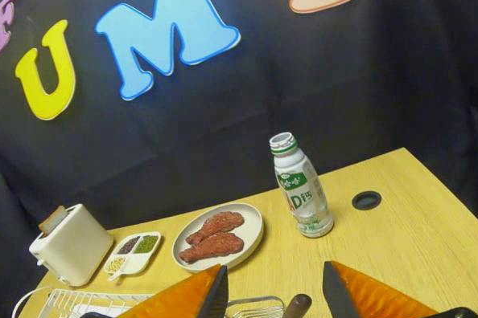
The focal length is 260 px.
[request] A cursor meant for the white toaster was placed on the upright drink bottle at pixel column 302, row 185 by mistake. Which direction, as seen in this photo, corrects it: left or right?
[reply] left
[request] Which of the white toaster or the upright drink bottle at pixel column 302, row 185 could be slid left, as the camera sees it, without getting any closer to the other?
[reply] the white toaster
